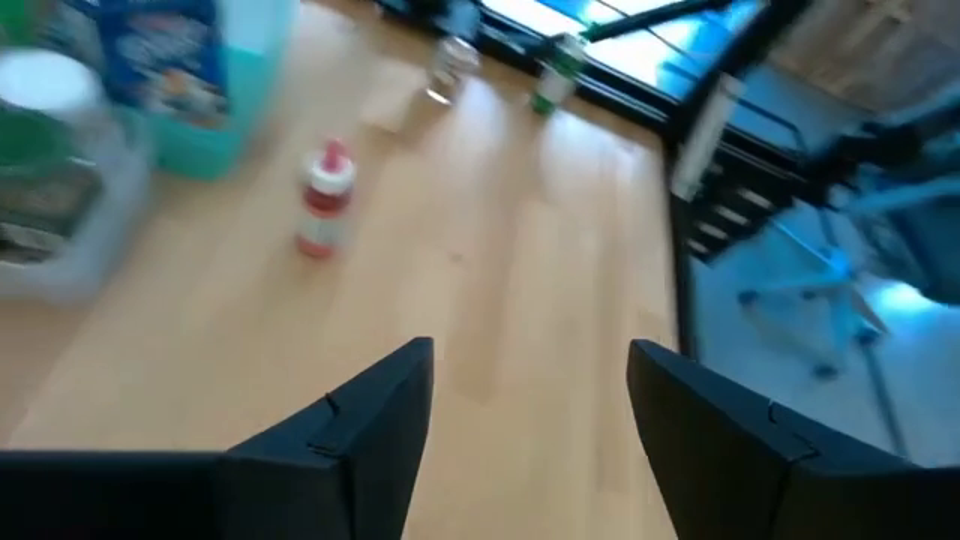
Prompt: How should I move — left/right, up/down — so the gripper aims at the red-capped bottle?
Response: Approximately 11 cm to the left and 1 cm up.

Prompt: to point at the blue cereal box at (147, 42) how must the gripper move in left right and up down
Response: Roughly 23 cm to the left and 9 cm up.

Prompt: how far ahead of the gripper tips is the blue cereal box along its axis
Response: 25 cm along the approach axis.

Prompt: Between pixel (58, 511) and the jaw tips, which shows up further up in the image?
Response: In the image, the jaw tips appear further up.

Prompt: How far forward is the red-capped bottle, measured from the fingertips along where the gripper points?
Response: About 23 cm.

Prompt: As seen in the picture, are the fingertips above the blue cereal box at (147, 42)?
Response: No.

